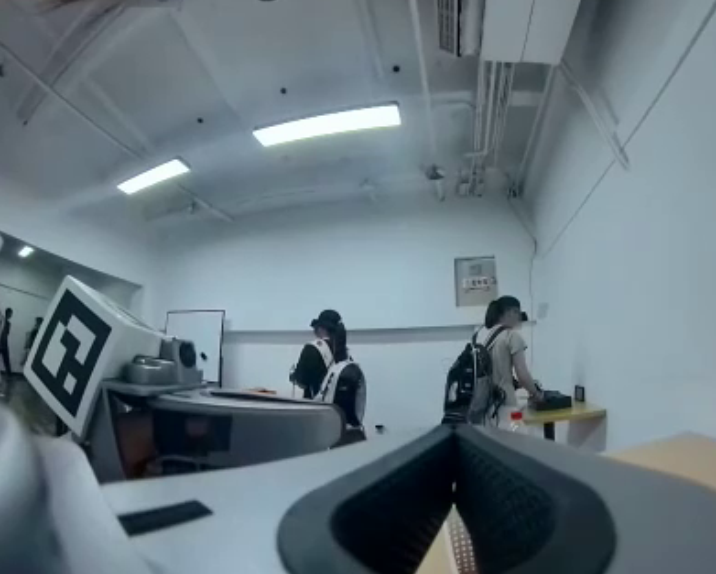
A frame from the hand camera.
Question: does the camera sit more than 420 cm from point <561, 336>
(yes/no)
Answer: no

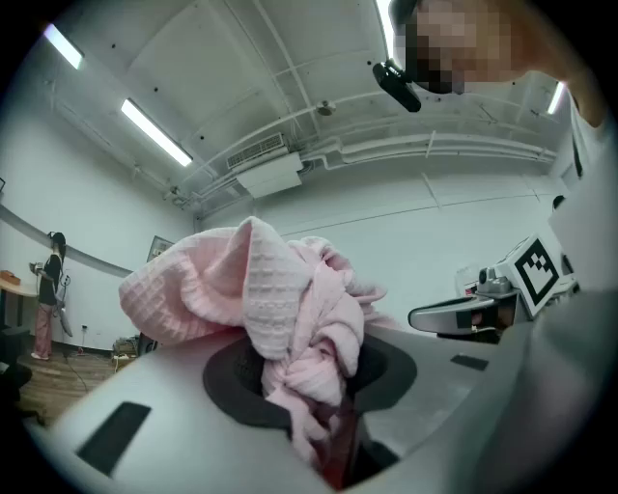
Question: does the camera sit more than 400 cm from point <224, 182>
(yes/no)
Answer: no

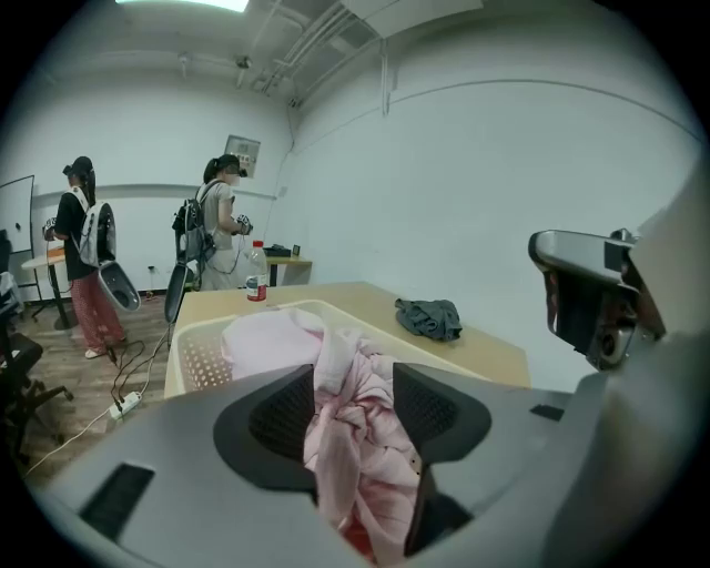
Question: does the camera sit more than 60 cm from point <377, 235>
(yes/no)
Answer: yes

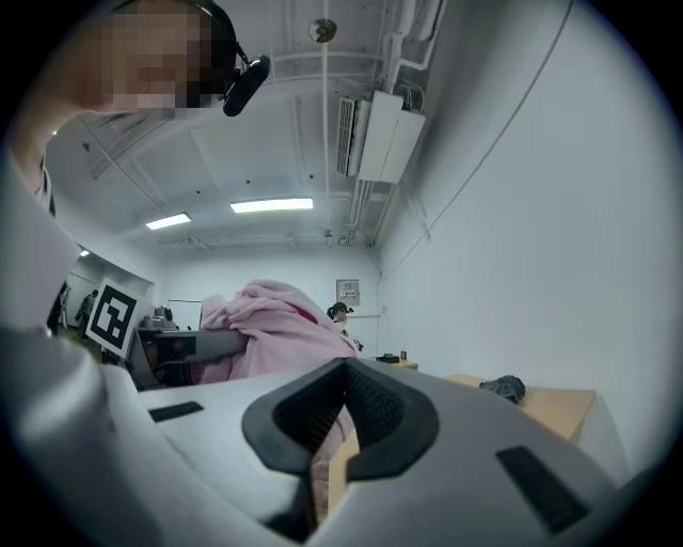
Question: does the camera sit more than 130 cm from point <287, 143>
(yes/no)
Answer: yes

